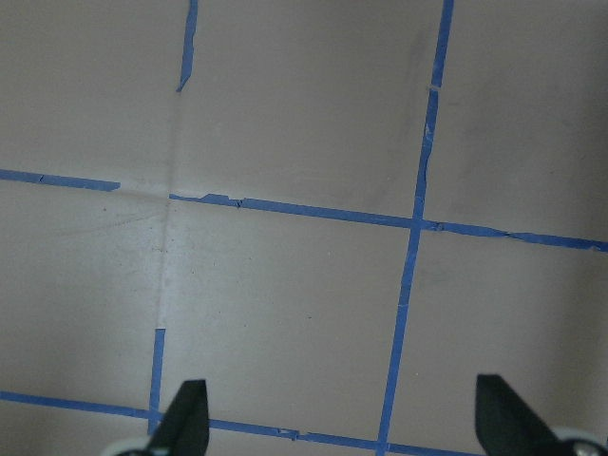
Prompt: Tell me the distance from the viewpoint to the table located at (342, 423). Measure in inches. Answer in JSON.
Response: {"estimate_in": 18.4}

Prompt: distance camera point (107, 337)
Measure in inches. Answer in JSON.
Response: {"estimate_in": 18.4}

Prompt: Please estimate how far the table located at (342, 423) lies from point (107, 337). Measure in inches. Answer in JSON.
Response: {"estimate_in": 10.4}

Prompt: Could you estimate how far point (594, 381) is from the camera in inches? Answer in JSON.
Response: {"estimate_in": 17.9}

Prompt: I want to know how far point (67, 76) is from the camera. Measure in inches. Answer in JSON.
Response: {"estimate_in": 17.3}

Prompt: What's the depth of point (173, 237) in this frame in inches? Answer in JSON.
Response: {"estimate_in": 17.9}

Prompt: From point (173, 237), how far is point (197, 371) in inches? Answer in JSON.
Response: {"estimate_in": 5.7}

